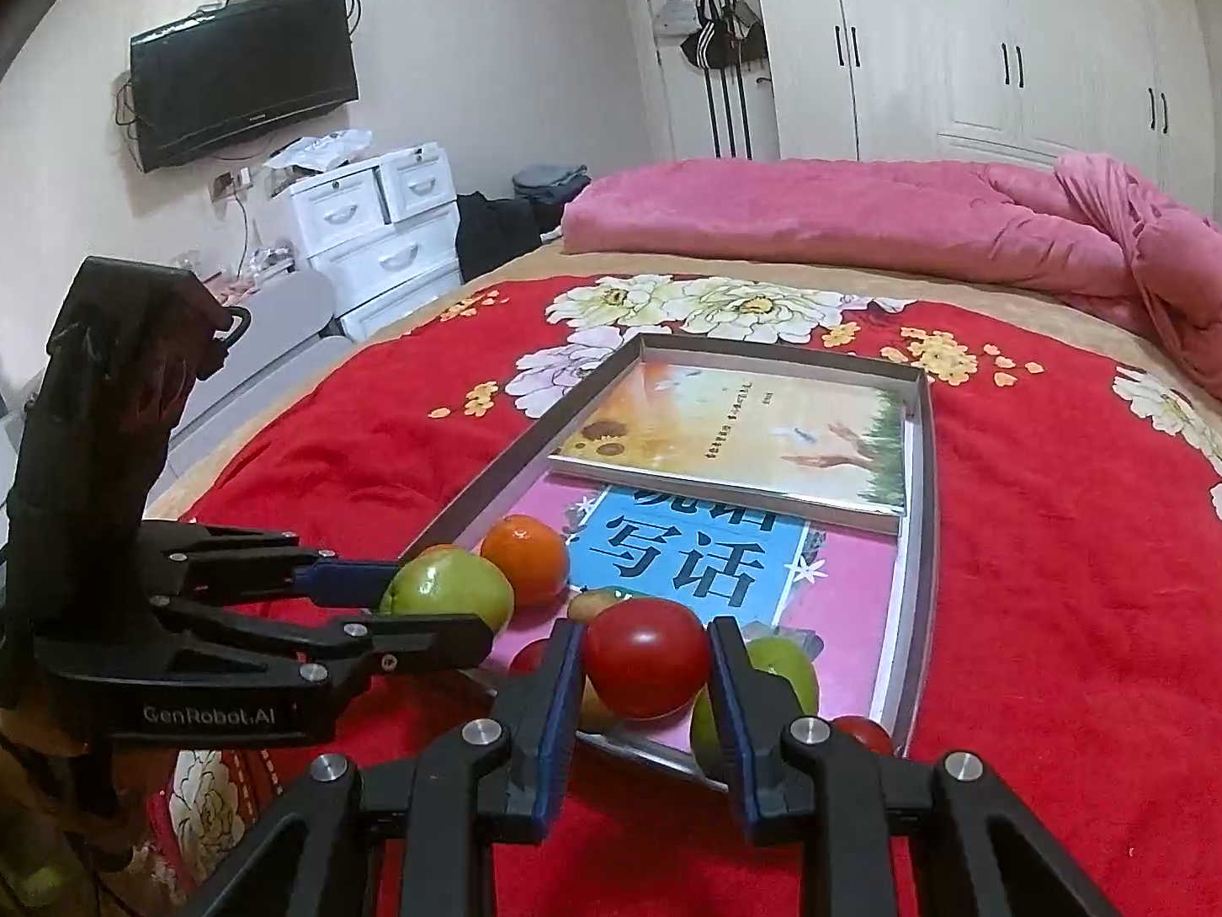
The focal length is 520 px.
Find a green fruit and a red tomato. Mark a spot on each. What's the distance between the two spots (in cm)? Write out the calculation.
Green fruit: at (445, 580), depth ≈ 16.3 cm
Red tomato: at (646, 648), depth ≈ 10.2 cm
Offset across the image ≈ 6.8 cm
Depth offset = 16.3 − 10.2 = 6.1 cm
Distance = √(offset across the image² + depth offset²) = √(6.8² + 6.1²) = 9.1 cm
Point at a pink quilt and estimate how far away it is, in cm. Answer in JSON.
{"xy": [1006, 234], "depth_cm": 49.4}
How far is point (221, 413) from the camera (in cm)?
86.8
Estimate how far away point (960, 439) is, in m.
0.29
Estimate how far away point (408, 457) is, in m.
0.35
